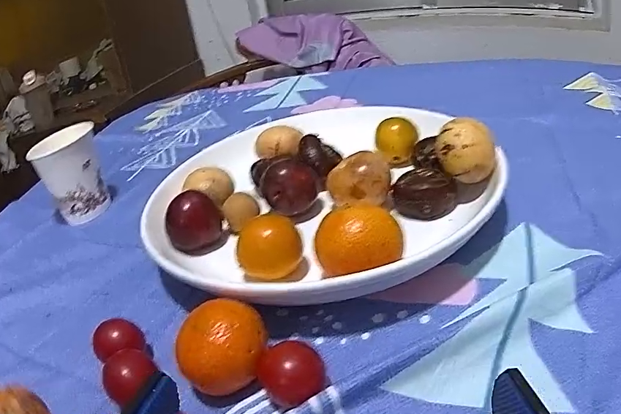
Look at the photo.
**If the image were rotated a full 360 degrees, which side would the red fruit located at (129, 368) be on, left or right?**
left

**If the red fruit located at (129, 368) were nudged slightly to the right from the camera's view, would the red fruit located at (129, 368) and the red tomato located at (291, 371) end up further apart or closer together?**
closer together

